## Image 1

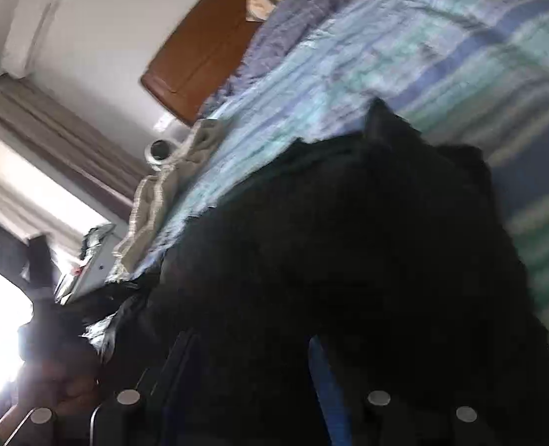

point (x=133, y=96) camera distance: 1.98 m
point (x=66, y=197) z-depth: 2.06 m
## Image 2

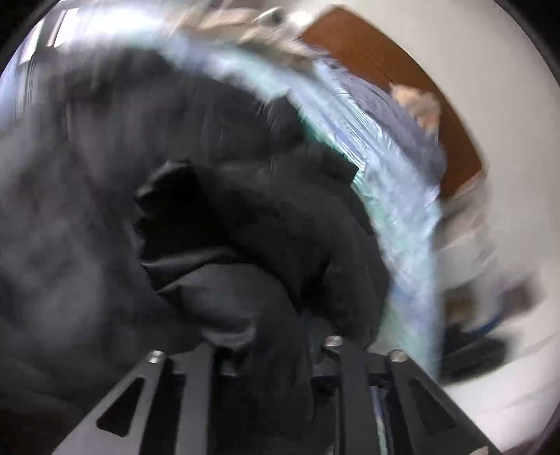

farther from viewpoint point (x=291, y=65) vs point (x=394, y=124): point (x=394, y=124)
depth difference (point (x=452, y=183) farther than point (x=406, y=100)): 0.18 m
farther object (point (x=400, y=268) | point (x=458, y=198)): point (x=458, y=198)
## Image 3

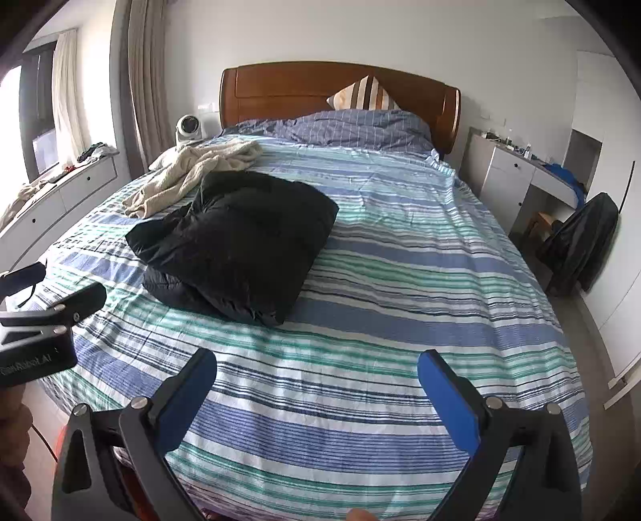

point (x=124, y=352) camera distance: 0.29 m
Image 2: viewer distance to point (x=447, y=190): 1.27 m
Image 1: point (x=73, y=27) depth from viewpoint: 1.53 m
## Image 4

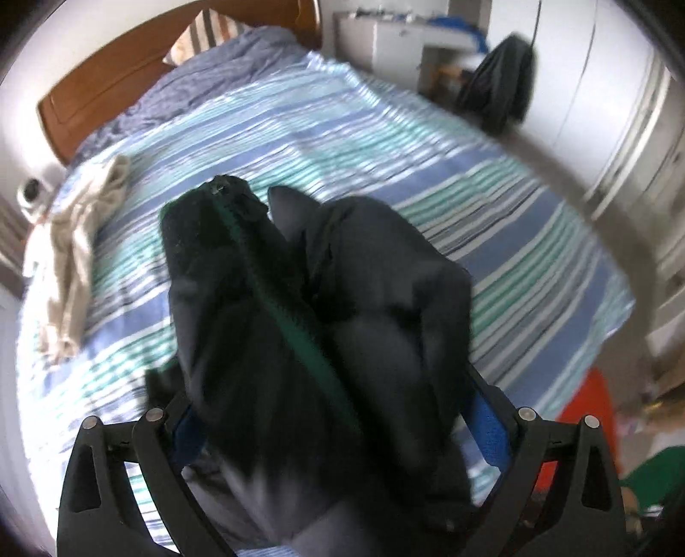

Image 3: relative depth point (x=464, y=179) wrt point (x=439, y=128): 0.22 m
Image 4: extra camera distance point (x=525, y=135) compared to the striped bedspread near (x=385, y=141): 0.99 m
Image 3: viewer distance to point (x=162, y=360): 0.30 m
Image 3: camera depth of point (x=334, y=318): 0.38 m
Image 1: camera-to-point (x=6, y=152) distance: 1.76 m
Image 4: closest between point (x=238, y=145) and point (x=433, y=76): point (x=238, y=145)
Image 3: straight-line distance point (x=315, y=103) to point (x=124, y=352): 1.79 m
